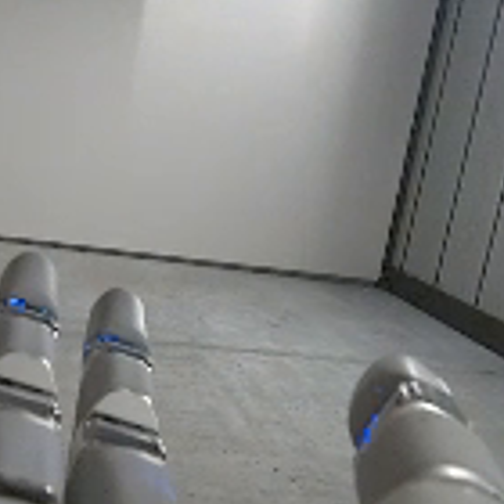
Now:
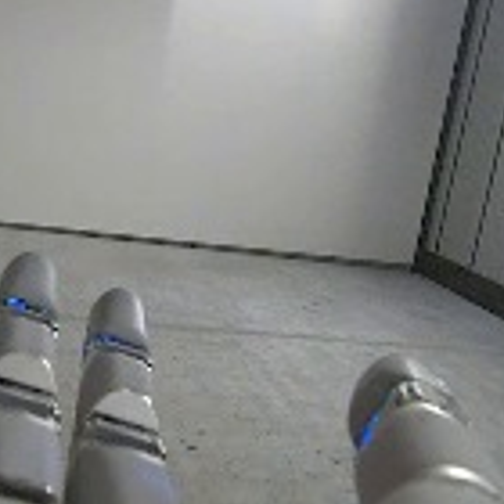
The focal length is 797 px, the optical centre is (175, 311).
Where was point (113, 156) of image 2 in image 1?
[81, 168]
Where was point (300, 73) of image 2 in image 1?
[268, 89]
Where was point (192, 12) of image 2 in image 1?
[161, 27]
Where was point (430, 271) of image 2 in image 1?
[394, 287]
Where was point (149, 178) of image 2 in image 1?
[117, 190]
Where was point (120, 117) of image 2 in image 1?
[88, 128]
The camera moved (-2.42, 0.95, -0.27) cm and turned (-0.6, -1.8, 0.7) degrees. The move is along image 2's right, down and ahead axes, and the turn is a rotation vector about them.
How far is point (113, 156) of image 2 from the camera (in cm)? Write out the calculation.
In image 1: (81, 168)
Lens distortion: small, but non-square pixels can throw off triangulation
Depth: about 222.6 cm
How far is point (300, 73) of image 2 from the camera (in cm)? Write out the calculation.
In image 1: (268, 89)
Lens distortion: small, but non-square pixels can throw off triangulation
Depth: about 226.6 cm
